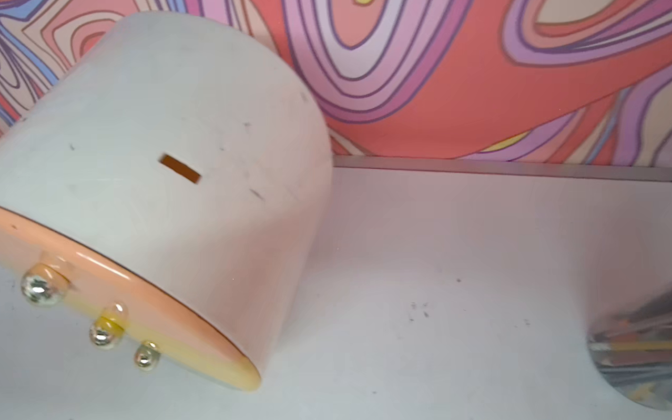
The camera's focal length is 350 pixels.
Please estimate how far pixel (396, 43) lies from pixel (656, 406). I need it in inches.
Answer:
15.8
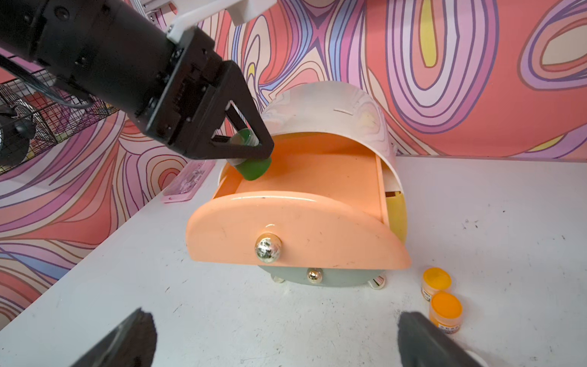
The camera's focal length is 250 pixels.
Please estimate how far pixel (516, 317) lies from pixel (308, 358). I need it in inches.
Answer:
10.1
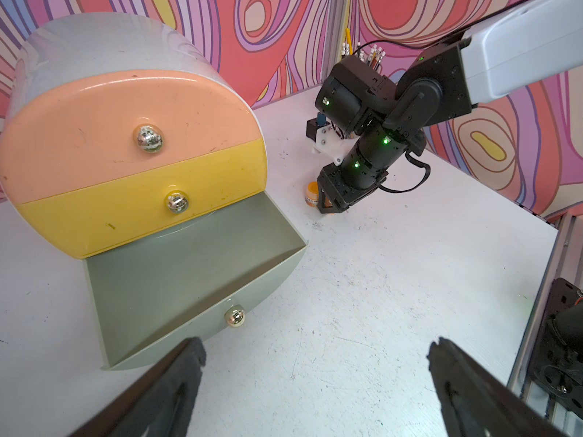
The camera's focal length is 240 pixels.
Please estimate how far pixel (497, 80) lies from pixel (429, 52). I need it in inches.
Answer:
2.9
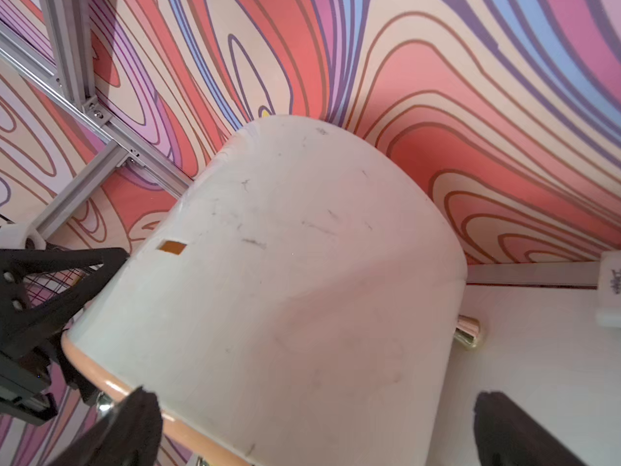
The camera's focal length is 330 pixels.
Please estimate how far pixel (229, 131) lies from pixel (562, 54). I need it in inches.
Answer:
14.5
